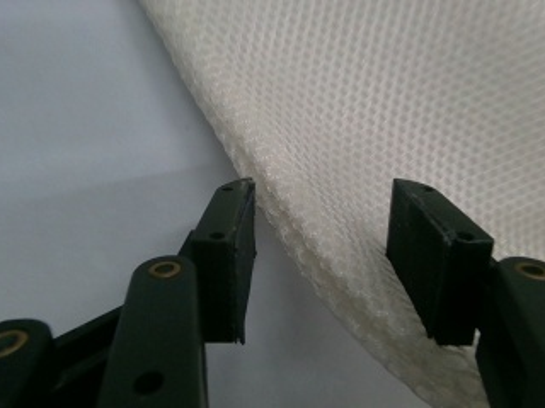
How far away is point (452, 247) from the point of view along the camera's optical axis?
0.07 m

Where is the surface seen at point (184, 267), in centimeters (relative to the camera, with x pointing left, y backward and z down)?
(1.7, -7.1, 1.2)

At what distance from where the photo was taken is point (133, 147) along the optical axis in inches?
5.36

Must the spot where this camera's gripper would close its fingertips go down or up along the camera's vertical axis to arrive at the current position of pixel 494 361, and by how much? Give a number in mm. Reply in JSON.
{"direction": "down", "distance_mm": 23}

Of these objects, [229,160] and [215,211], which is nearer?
[215,211]

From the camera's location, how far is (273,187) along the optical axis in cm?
11.3

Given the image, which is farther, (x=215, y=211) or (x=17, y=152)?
(x=17, y=152)

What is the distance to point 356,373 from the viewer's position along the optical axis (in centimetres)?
13.8

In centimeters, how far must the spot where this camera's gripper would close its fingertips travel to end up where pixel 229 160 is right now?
4.9

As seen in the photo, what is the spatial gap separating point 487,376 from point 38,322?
81 millimetres

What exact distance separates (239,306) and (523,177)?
145mm

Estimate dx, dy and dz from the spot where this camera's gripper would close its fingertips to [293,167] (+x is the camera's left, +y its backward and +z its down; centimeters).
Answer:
(0.7, -1.6, -1.9)

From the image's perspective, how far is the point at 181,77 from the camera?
0.468 ft

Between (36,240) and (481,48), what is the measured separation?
0.622ft

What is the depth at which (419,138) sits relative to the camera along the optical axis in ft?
0.50

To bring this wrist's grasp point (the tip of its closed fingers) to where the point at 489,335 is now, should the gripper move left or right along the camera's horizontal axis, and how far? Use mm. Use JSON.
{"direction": "right", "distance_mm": 27}

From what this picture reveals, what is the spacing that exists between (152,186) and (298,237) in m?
0.06

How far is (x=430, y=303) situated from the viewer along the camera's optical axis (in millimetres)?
78

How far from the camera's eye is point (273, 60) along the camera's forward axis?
0.14 m

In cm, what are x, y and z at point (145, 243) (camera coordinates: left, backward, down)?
(4.3, -12.8, 1.4)

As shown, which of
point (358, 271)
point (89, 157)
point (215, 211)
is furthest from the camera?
point (89, 157)

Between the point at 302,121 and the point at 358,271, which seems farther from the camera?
the point at 302,121

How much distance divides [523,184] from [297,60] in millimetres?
112

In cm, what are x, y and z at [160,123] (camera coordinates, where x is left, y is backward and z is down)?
(4.3, -14.2, -3.1)

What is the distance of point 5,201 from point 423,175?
5.89 inches

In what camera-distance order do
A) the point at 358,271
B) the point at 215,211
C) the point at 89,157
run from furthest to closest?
1. the point at 89,157
2. the point at 358,271
3. the point at 215,211

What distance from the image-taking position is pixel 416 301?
3.38 inches
